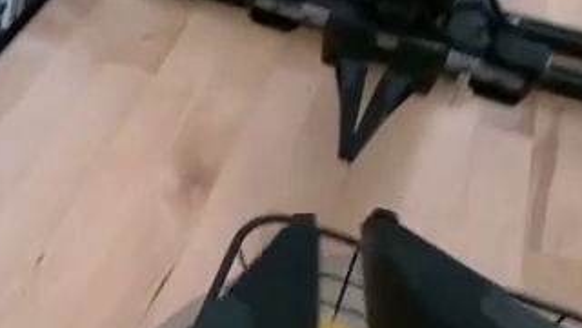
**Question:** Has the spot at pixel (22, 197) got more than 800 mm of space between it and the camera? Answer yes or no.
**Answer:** No

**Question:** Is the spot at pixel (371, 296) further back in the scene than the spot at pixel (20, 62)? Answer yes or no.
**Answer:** No

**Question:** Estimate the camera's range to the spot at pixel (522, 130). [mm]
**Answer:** Roughly 524 mm

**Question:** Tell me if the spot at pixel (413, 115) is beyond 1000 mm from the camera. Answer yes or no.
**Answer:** No

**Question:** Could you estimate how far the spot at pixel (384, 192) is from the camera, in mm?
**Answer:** Roughly 475 mm

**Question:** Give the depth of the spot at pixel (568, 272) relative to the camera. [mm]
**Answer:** Roughly 445 mm

